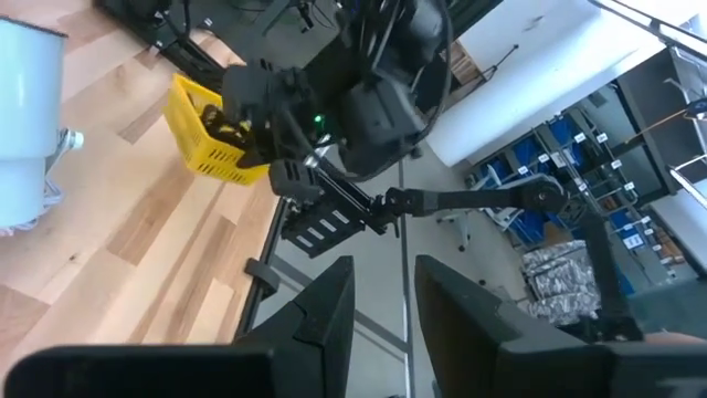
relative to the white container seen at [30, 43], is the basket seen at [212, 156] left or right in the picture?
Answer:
right
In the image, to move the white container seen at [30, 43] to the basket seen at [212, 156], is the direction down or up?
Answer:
down
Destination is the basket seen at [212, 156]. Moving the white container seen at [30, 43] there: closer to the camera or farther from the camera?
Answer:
farther
